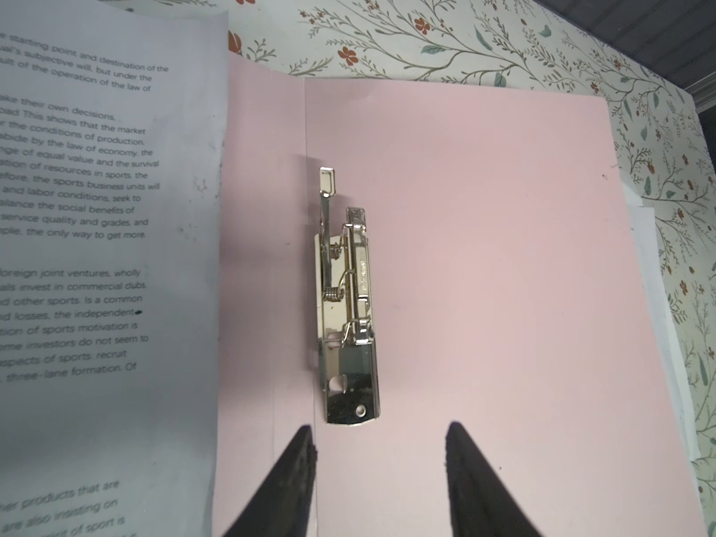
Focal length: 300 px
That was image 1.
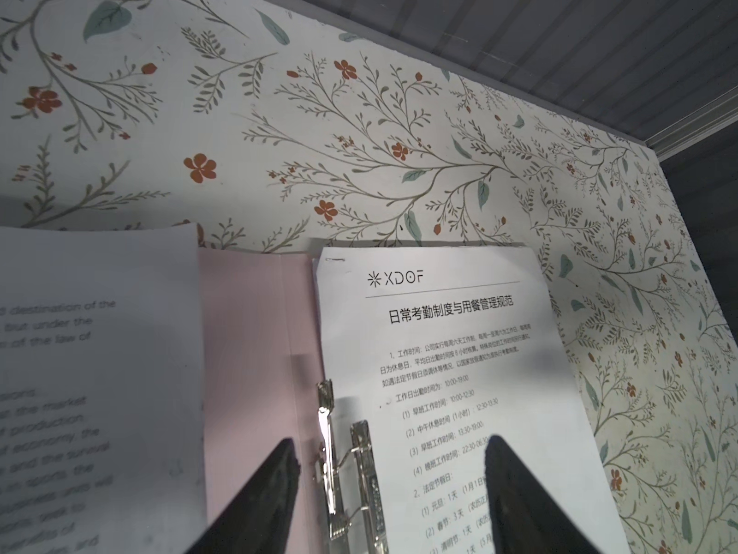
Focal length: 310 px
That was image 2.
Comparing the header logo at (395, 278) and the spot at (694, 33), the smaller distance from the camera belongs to the header logo at (395, 278).
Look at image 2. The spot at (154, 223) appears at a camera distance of seventeen centimetres.
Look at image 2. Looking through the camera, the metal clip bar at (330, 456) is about sixteen centimetres away.
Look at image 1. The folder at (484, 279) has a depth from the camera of nineteen centimetres.
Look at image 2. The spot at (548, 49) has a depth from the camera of thirty-seven centimetres.
